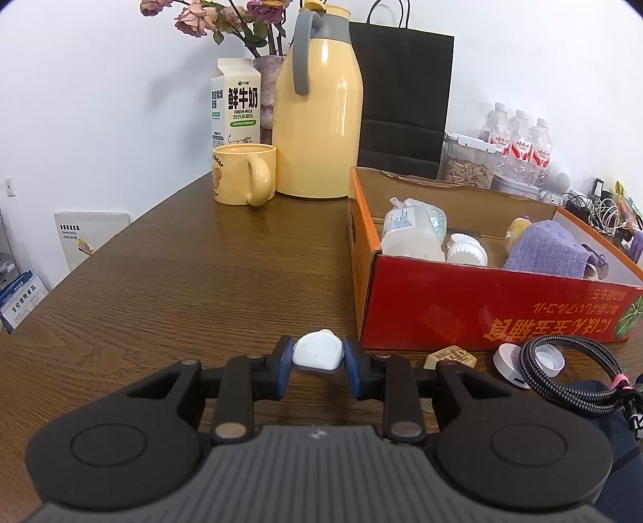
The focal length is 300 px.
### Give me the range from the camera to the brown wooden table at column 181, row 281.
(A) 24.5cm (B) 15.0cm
(A) 24.5cm

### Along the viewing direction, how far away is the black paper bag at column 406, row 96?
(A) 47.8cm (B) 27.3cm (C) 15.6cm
(A) 47.8cm

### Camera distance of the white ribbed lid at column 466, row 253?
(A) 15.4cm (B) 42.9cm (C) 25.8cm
(C) 25.8cm

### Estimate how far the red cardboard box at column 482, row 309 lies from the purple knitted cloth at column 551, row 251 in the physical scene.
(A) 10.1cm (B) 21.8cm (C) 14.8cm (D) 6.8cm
(C) 14.8cm

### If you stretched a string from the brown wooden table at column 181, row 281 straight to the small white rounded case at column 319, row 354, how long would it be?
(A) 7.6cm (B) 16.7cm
(B) 16.7cm

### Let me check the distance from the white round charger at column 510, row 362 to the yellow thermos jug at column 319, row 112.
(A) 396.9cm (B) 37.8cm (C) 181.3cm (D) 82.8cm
(B) 37.8cm

